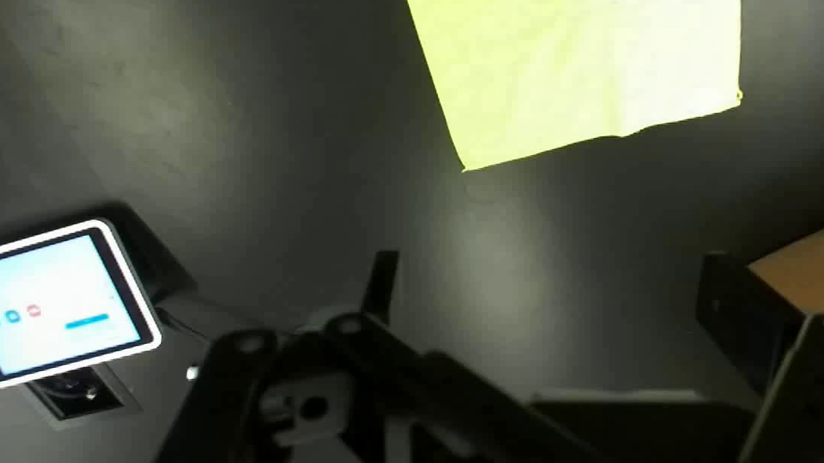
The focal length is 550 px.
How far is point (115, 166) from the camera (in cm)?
70.3
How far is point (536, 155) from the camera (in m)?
0.719
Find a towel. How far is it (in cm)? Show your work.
Pixel: (582, 32)
Endpoints: (421, 45), (740, 40)
Span in the image = sqrt((740 - 421)**2 + (45 - 40)**2) = 319 px
Real span ~ 37.5 cm
Depth = focal length * real span / span in the image = 550 * 37.5 / 319 = 64.7 cm
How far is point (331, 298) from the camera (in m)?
0.827
